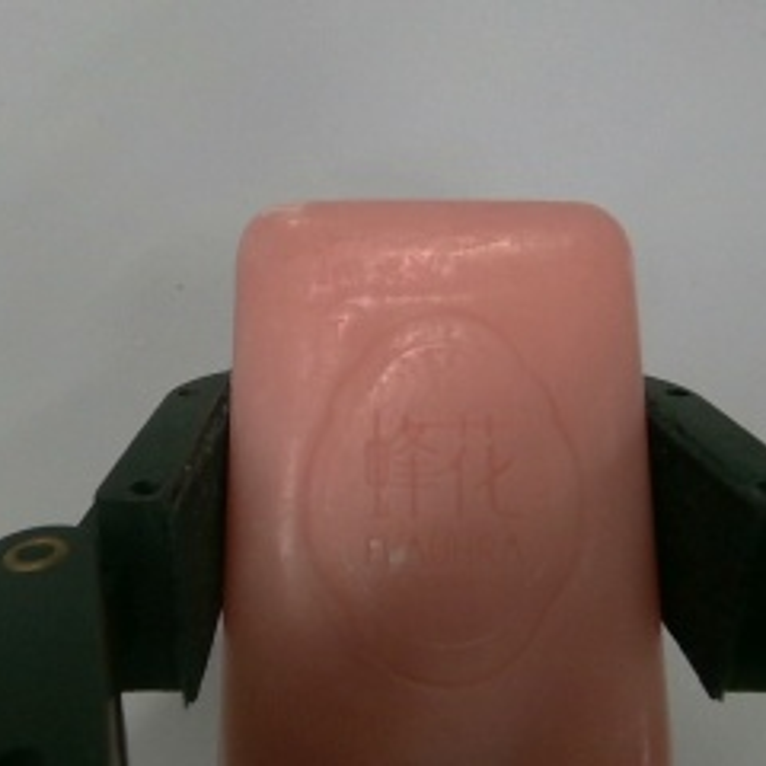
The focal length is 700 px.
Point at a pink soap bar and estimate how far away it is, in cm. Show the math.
Location: (442, 623)
Endpoints: (231, 483), (646, 483)
Span in pixels = 646 - 231 = 415 px
True span ≈ 5.0 cm
Depth = focal length · true span / span in pixels = 700 · 5.0 / 415 = 8.4 cm
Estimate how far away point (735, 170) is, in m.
0.15
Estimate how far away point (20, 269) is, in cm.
14.1
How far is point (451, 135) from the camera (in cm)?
14.9
